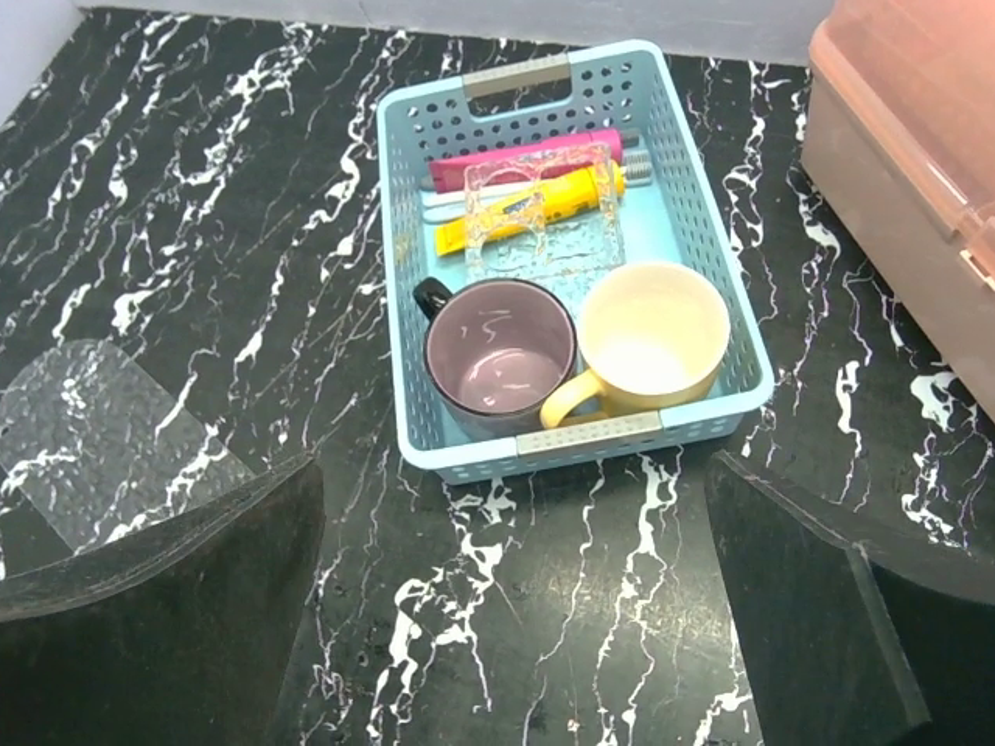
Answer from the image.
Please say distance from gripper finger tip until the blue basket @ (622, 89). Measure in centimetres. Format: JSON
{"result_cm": 44.3}
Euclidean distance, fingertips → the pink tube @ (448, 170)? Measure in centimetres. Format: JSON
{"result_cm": 41.1}
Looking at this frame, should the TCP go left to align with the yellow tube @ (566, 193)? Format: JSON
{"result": false}
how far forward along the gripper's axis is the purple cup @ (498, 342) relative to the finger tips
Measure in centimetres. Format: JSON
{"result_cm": 22.9}
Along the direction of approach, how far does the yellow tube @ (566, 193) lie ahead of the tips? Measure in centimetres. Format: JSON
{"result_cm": 34.5}
